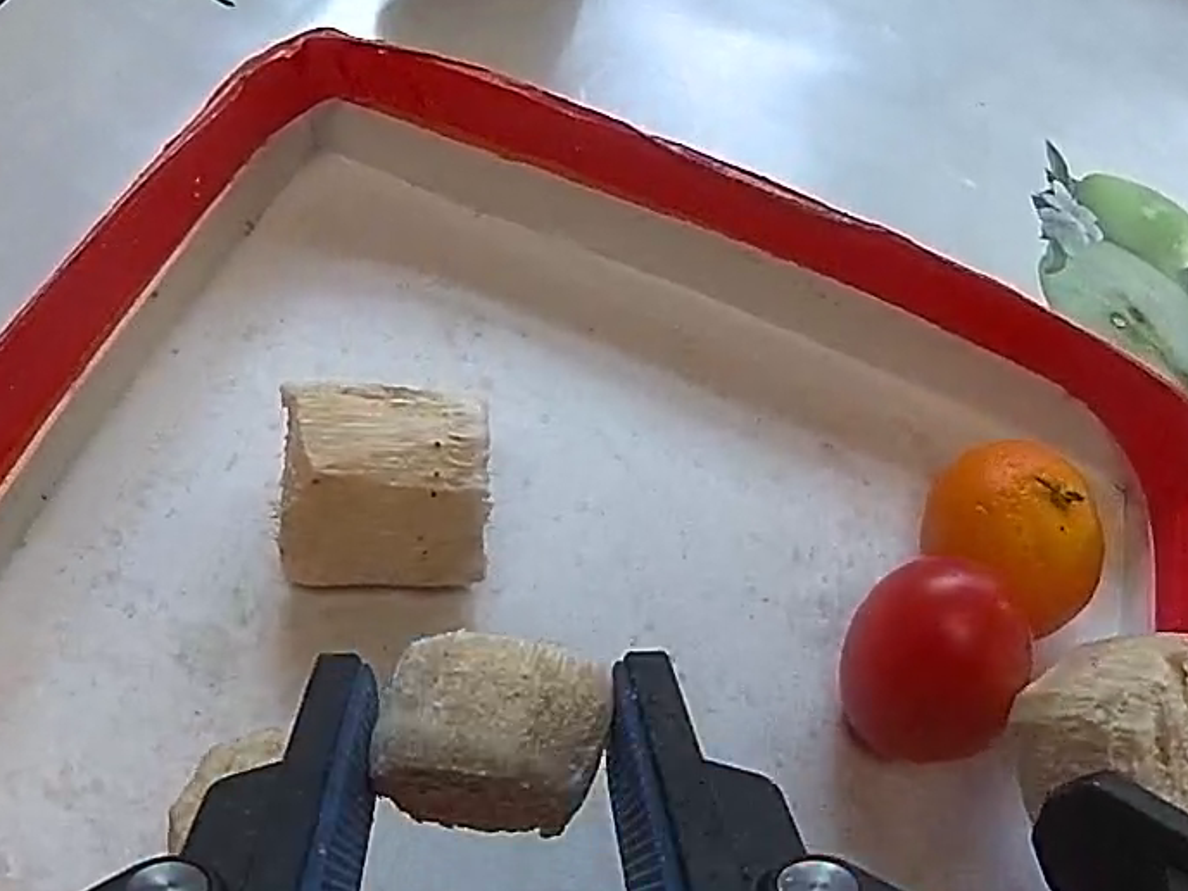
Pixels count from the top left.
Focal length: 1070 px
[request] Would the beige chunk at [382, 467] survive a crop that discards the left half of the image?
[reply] no
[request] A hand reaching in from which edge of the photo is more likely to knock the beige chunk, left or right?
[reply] left
